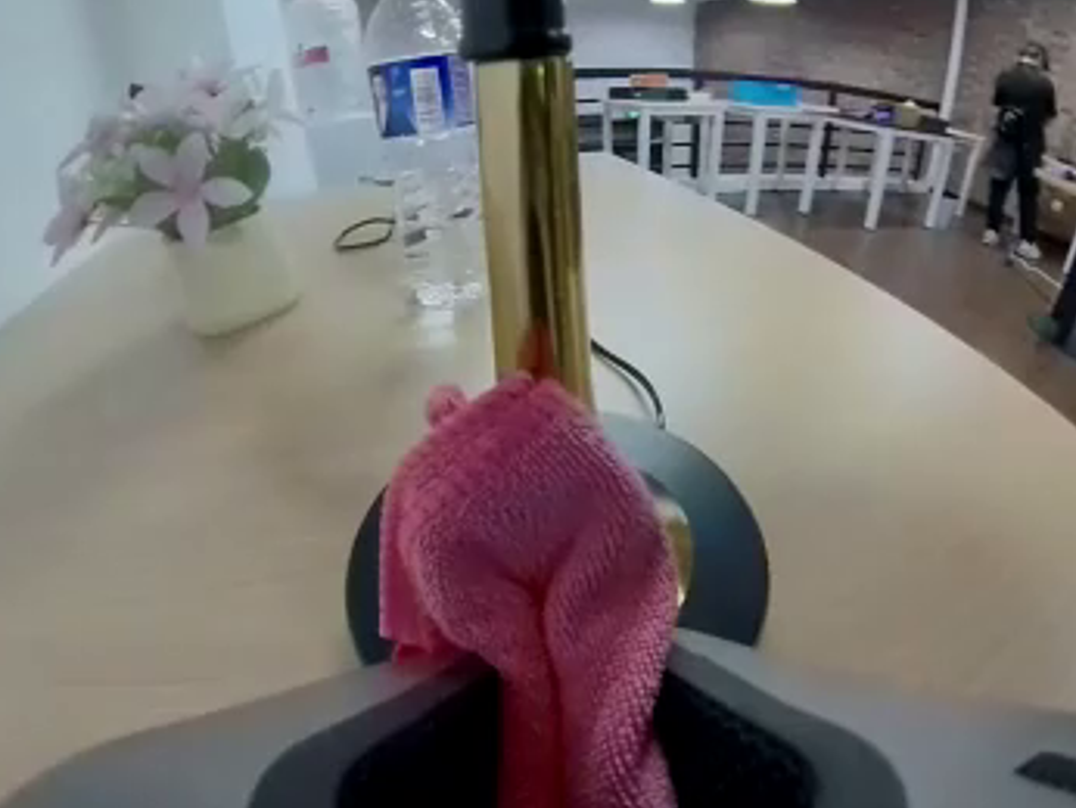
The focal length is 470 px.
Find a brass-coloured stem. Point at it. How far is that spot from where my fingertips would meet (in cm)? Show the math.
Where the fingertips would meet: at (590, 622), depth ≈ 11.0 cm
Brass-coloured stem: at (530, 160), depth ≈ 8.7 cm
Ahead = object depth − fingertip depth = 8.7 − 11.0 = -2.3 cm
Right of the fingertips ≈ -1.4 cm
Down from the fingertips ≈ -10.3 cm
Straight-line distance = √(ahead² + right² + down²) = √((-2.3)² + (-1.4)² + (-10.3)²) = 10.6 cm
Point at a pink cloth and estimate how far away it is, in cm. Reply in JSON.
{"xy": [524, 542], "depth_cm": 9.8}
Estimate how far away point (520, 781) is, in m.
0.085
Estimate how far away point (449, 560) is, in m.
0.099
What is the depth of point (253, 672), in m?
0.126
